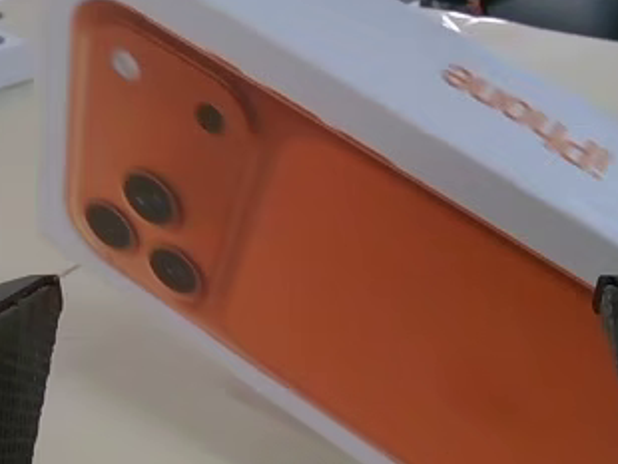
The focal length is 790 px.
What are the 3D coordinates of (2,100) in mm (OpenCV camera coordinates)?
(-197, -85, 495)

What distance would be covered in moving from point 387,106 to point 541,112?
0.028 metres

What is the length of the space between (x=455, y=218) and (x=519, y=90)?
2.6 cm

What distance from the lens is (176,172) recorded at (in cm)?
16.7

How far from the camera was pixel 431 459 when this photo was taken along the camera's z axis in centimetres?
17.0

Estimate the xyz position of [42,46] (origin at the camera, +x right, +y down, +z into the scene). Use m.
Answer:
(-0.056, -0.039, 0.162)

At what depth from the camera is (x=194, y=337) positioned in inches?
7.64

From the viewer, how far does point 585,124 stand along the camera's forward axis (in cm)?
13.9

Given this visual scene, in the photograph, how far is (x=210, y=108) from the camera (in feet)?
0.500

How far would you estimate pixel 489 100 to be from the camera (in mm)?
137

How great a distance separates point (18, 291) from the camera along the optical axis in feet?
0.288

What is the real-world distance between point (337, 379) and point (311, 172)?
0.051m

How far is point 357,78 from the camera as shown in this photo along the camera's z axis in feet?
0.434

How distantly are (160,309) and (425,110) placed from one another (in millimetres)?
94

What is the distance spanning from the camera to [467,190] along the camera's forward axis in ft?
0.432

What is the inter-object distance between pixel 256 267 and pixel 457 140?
0.195ft

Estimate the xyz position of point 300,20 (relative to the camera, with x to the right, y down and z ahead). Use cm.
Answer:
(-0.2, -3.7, 13.8)
